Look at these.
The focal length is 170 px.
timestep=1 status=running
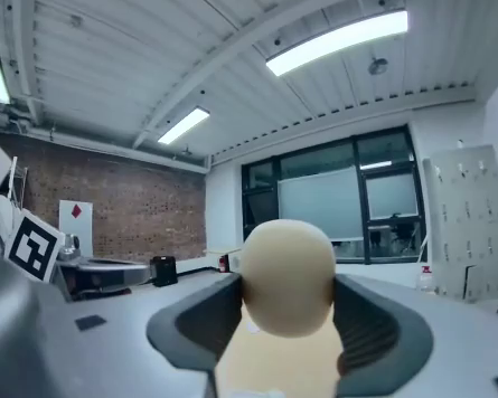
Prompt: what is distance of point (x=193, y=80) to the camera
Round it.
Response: 1.5 m

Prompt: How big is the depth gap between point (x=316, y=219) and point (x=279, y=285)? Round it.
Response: 2.7 m

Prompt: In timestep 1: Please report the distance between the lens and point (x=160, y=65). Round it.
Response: 1.5 m

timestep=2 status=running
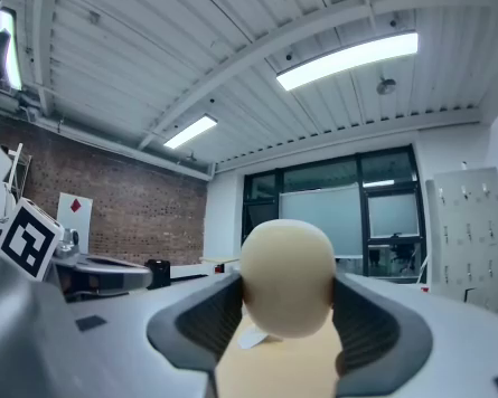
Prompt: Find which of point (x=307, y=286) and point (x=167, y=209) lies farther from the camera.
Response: point (x=167, y=209)

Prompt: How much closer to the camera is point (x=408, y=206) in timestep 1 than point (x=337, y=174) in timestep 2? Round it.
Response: 0.9 m

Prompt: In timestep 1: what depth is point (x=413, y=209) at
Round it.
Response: 1.7 m

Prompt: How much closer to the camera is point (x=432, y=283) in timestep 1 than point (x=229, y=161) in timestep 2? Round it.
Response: 2.8 m

